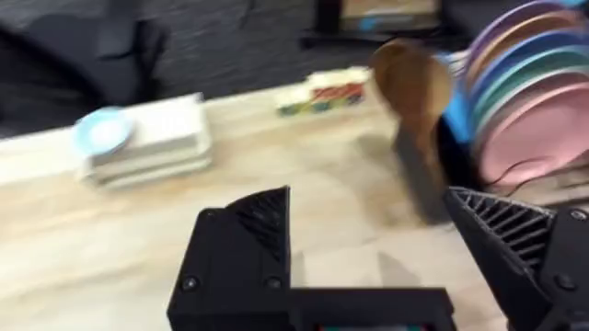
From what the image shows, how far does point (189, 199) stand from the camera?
0.515 m

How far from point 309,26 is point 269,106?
61.53 inches

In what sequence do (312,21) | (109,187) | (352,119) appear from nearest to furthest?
(109,187)
(352,119)
(312,21)

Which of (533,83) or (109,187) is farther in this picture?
(109,187)

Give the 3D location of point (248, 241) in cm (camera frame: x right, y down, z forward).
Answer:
(-2.0, 3.3, 15.5)

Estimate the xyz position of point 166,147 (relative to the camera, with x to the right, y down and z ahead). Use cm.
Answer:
(-19.1, -3.2, 50.8)

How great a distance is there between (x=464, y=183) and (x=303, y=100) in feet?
0.912

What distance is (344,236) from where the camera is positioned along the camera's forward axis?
1.588 ft

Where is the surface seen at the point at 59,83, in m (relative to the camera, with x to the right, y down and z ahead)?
(-0.616, -0.227, 0.888)

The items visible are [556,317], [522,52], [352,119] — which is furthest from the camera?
[352,119]

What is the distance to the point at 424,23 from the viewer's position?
1.879m

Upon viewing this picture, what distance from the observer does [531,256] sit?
14.3 centimetres

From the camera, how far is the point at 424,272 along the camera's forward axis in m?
0.460

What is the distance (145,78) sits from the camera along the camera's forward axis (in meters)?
1.032

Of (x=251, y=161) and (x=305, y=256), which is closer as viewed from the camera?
(x=305, y=256)

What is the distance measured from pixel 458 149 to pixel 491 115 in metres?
0.063

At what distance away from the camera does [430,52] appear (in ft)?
1.181

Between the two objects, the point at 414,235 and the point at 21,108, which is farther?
the point at 21,108

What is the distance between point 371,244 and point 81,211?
436 mm

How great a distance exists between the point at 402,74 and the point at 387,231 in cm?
22.8

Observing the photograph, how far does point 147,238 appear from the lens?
0.488m

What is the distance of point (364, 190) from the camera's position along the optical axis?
1.701ft

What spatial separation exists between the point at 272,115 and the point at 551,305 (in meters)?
0.506
